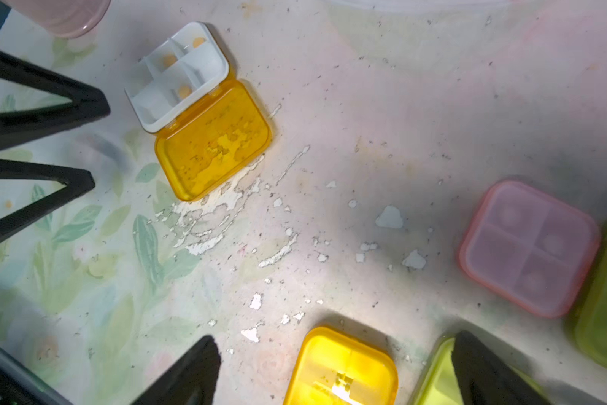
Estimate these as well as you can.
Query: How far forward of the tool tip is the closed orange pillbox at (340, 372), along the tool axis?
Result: 48 mm
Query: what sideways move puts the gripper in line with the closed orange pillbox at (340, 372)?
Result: right: 7 mm
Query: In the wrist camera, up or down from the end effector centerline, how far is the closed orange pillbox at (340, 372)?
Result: down: 96 mm
